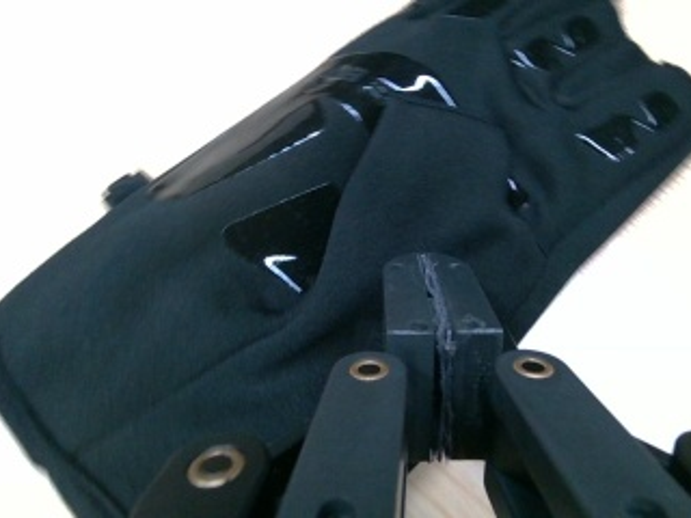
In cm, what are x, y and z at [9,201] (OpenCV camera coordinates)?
(-9.8, -1.7, 14.6)

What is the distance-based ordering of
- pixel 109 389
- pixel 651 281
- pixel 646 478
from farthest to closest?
pixel 651 281
pixel 109 389
pixel 646 478

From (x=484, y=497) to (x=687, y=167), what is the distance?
117 mm

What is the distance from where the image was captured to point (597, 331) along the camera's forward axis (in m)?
0.12

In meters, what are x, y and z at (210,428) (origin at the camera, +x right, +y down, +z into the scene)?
(-0.027, 0.034, 0.095)

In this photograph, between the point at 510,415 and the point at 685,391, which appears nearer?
the point at 510,415

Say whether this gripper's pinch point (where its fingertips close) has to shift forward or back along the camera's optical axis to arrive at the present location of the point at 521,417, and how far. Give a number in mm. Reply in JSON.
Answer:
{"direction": "back", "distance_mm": 54}

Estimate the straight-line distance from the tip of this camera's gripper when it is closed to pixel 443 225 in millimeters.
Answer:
19

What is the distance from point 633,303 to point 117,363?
0.13m

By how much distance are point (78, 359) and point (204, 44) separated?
0.390ft

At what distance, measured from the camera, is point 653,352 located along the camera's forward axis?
0.391 feet

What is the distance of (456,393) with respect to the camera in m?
0.07

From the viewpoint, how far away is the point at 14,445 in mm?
97

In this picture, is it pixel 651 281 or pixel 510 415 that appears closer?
pixel 510 415

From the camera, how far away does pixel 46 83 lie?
16.4 cm

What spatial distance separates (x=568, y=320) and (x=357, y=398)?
7.0cm

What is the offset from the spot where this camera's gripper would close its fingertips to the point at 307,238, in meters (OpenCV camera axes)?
(-0.027, -0.011, 0.004)

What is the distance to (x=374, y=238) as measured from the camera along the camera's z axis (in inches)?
4.52

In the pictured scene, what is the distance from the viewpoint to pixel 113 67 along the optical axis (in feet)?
0.55

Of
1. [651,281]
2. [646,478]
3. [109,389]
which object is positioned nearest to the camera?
[646,478]

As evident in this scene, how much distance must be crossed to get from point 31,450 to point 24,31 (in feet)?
0.49

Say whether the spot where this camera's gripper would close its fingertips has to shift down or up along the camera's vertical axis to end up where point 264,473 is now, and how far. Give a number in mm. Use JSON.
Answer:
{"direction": "down", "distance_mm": 18}

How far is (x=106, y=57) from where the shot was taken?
6.63 inches

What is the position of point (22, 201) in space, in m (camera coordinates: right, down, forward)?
(-0.095, -0.017, 0.146)

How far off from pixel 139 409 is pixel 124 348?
0.043ft

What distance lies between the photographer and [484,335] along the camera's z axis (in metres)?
0.07
